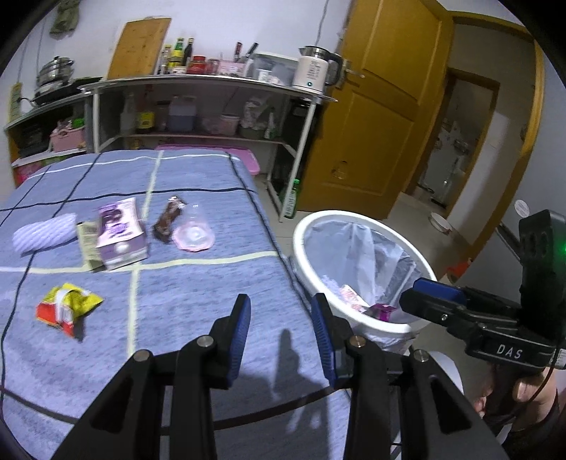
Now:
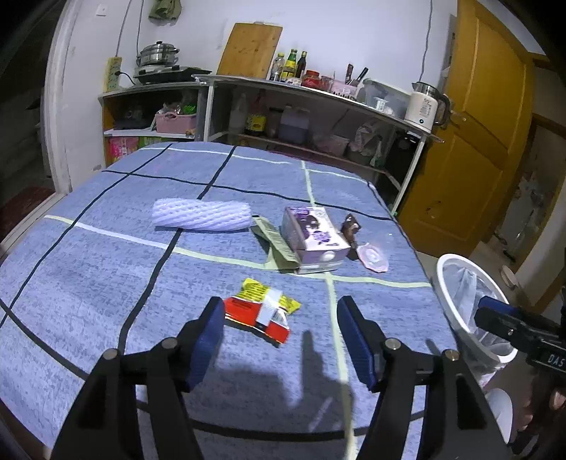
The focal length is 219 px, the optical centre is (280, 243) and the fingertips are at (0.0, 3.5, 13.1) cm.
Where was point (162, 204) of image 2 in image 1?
[19, 233]
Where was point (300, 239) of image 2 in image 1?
[98, 237]
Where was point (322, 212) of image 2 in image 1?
[130, 203]
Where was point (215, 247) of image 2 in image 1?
[53, 260]
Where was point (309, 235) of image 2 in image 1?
[105, 230]
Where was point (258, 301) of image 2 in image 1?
[52, 302]
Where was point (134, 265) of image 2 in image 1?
[8, 291]
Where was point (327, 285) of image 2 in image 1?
[132, 276]
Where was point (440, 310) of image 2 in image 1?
[283, 282]
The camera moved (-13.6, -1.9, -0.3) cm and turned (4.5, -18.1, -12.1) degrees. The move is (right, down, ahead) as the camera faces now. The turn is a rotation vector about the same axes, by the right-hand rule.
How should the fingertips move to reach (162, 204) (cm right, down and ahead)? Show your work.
Match in image 1: (19, 233)
Lens distortion: too large to triangulate
Depth ≈ 21.0 cm
Right of the camera ≈ -12.8 cm
Down from the camera ≈ -4.2 cm
From the fingertips = (right, down, depth) - fingertips = (-12.8, -4.2, 21.0) - (0.0, 3.5, 13.1) = (-12.8, -7.7, 7.9) cm
Between the fingers? no
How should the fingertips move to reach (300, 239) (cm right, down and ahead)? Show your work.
Match in image 1: (98, 237)
Lens distortion: too large to triangulate
Depth ≈ 20.8 cm
Right of the camera = (x - centre x) × depth / focal length = (300 - 280) × 20.8 / 219 = 1.9 cm
Down from the camera = (y - centre y) × depth / focal length = (239 - 243) × 20.8 / 219 = -0.4 cm
From the fingertips = (right, down, depth) - fingertips = (1.9, -0.4, 20.8) - (0.0, 3.5, 13.1) = (1.9, -3.9, 7.7) cm
Between the fingers? no
